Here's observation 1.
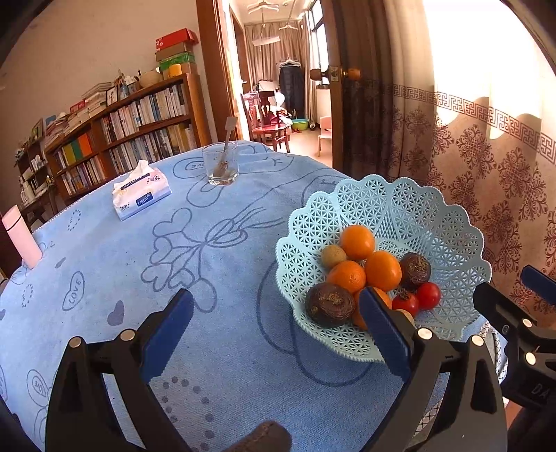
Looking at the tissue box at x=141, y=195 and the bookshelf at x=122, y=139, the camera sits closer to the tissue box.
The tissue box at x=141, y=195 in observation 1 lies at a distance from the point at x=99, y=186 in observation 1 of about 149.1 centimeters.
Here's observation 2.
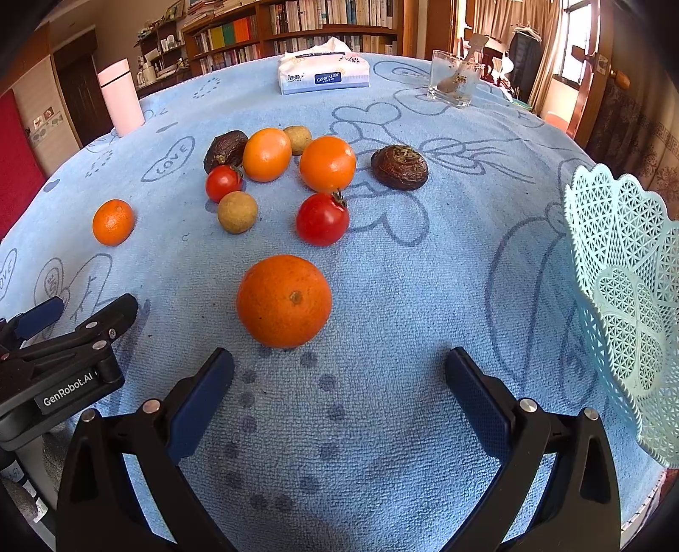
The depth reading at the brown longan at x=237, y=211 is 13.8 centimeters.
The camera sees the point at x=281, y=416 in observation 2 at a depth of 9.2 centimeters.
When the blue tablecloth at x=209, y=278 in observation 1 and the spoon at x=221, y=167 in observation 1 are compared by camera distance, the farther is the spoon.
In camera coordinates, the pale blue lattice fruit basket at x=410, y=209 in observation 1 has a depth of 22.3 centimeters.
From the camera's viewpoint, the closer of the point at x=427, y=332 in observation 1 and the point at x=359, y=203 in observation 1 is the point at x=427, y=332 in observation 1.
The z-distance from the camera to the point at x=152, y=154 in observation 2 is 22.9 centimeters.
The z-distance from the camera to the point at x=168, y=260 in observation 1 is 26.1 centimeters.
